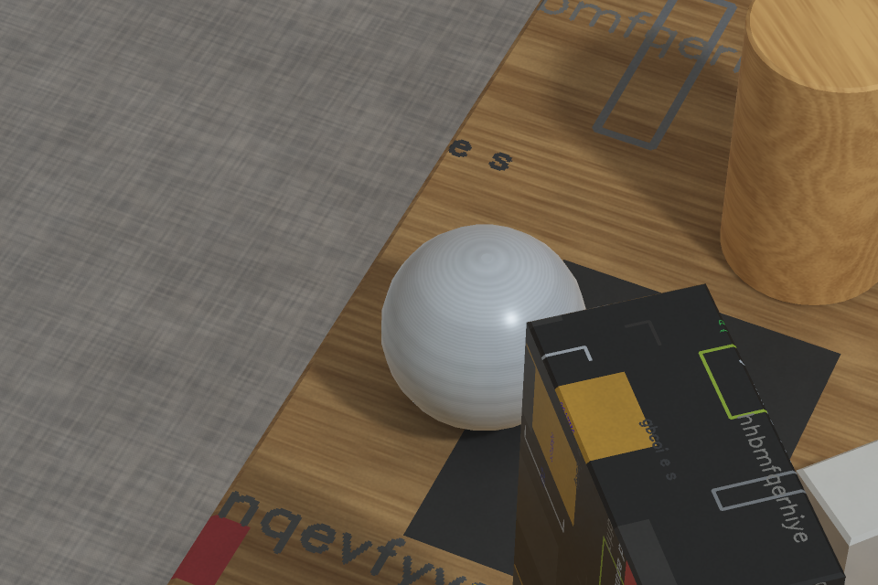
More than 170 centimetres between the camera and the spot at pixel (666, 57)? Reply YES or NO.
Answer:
NO
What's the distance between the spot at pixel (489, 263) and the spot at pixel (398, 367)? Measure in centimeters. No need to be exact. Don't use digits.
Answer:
four centimetres
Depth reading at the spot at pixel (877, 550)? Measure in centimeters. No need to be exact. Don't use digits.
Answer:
eighty centimetres
